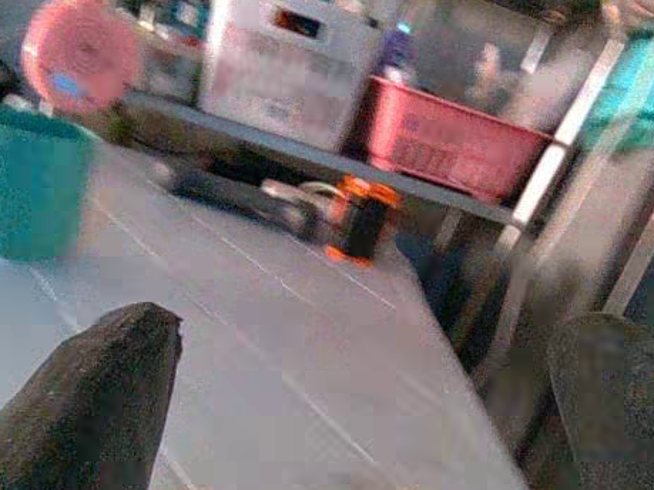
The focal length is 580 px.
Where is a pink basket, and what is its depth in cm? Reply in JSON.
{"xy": [448, 140], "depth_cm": 86.8}
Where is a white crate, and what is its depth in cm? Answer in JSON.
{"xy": [284, 53], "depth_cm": 81.8}
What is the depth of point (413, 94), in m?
0.83
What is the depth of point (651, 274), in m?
0.72
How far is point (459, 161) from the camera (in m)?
0.88
